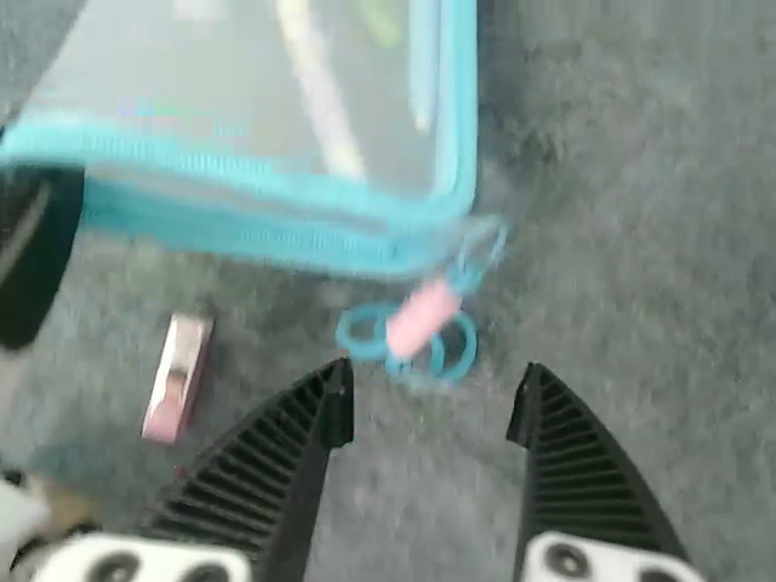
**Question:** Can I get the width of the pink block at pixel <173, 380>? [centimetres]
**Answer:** 1.8 cm.

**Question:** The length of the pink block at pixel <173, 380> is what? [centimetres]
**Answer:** 6.0 cm.

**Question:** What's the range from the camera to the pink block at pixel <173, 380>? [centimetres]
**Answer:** 25.0 cm.

